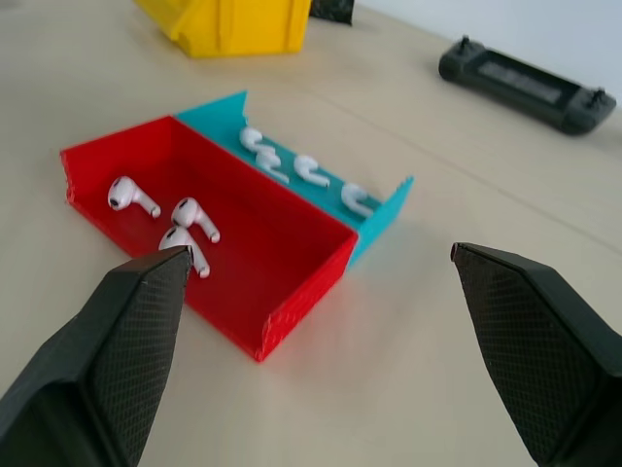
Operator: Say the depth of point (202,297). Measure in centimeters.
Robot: 20.4 centimeters
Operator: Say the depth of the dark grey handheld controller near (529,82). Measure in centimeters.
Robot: 52.0 centimeters
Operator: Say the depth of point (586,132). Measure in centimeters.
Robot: 47.6 centimeters
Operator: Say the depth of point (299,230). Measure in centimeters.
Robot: 23.8 centimeters
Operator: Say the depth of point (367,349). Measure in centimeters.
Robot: 20.3 centimeters
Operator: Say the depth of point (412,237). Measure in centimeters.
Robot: 27.8 centimeters
